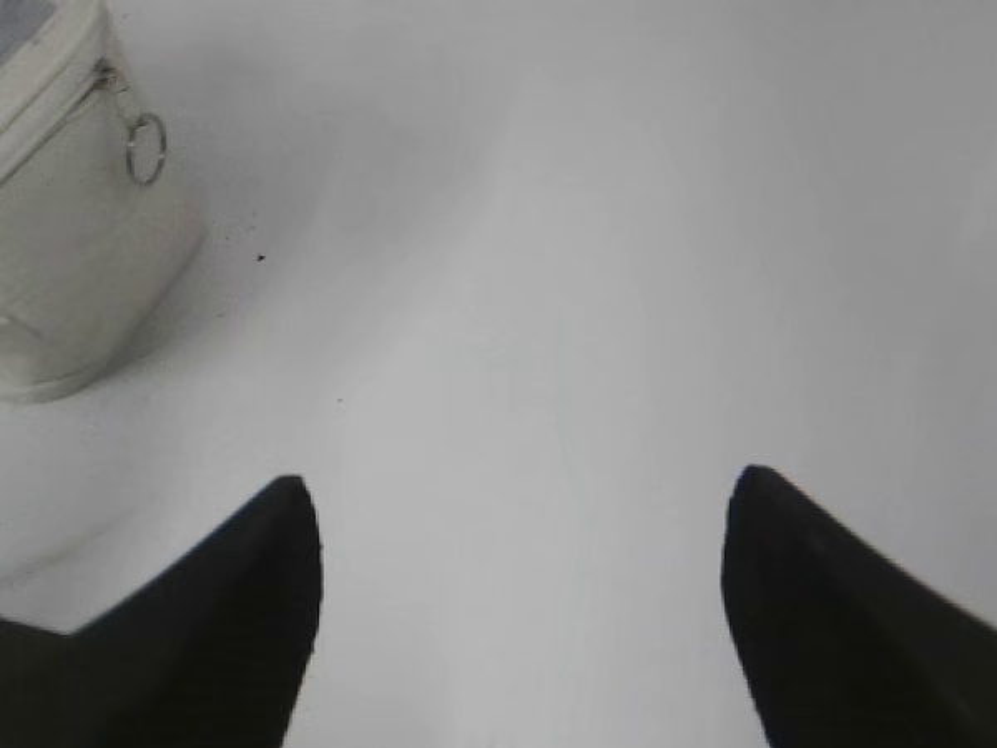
<question>What's the approach-axis offset to the bag at pixel column 75, row 250 from the fingertips in metres? Round it.</question>
<answer>around 0.20 m</answer>
<question>right shift needed to reach the bag at pixel column 75, row 250? Answer yes or no.</question>
<answer>no</answer>
